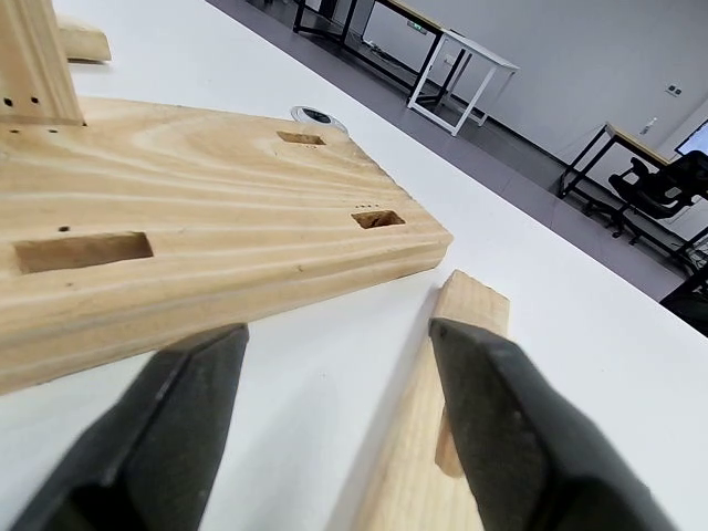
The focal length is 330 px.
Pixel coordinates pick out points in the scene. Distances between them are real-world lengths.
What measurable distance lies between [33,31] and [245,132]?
0.109 metres

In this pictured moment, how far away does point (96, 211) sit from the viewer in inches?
4.98

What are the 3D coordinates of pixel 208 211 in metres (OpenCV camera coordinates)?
(-0.063, -0.037, 0.151)

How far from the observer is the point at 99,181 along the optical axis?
137 mm

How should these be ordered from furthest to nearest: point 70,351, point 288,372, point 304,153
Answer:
point 304,153, point 288,372, point 70,351

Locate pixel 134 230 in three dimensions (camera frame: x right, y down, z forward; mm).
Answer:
(-81, -24, 127)

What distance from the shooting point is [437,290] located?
233mm

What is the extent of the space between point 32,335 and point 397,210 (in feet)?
0.631

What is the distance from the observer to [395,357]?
177mm

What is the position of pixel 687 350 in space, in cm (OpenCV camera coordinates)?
(32.0, 5.3, 31.3)

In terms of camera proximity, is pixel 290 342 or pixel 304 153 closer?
pixel 290 342

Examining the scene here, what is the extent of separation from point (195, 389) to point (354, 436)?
8.8 centimetres

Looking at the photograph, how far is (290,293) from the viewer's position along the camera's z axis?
162 mm

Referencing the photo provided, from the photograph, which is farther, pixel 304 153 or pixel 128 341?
pixel 304 153

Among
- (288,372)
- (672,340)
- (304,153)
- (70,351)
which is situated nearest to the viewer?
(70,351)

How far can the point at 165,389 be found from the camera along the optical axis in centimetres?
6.2

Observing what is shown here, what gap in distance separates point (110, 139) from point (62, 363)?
107mm

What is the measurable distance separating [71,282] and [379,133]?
36.6 centimetres

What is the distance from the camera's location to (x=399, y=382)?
6.61 inches

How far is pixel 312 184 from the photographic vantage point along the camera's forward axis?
0.681 ft

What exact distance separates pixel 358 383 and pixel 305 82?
396 mm

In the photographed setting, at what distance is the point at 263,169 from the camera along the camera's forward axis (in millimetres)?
196
